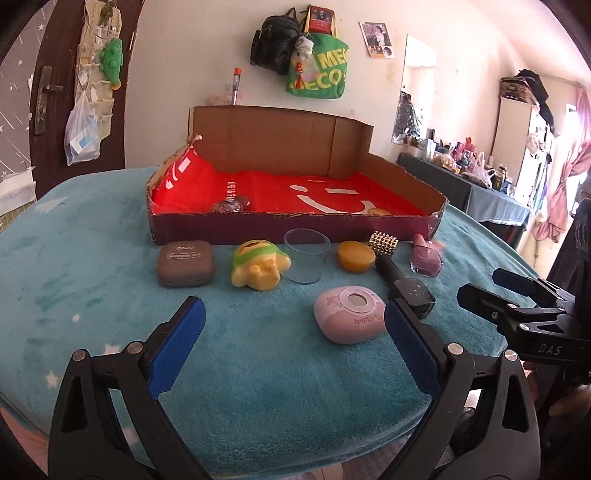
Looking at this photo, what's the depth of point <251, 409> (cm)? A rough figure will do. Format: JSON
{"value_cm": 9}
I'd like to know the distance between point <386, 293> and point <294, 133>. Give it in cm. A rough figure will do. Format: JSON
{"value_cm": 35}
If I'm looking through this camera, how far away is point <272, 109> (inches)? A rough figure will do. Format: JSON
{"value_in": 15}
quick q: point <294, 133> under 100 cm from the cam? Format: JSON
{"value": true}
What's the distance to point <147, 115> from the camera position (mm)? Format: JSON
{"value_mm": 1004}
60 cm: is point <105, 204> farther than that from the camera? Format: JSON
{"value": false}
